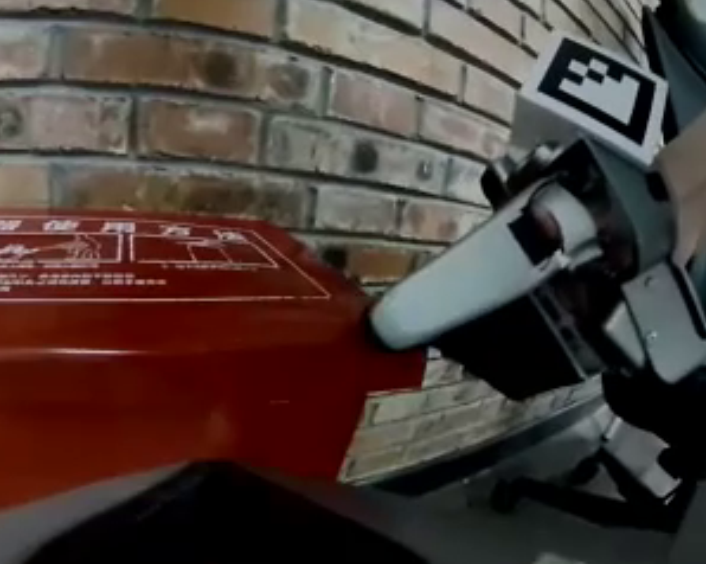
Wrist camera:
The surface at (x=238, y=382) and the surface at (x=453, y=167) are 43 cm apart.
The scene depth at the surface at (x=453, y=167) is 48 cm.
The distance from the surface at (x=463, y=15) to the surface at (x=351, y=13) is 17 cm.
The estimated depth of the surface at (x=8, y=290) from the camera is 10 cm.
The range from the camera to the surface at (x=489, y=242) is 15 cm.
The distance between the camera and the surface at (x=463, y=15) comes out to 41 cm.
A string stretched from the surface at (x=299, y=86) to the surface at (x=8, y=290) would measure 31 cm.
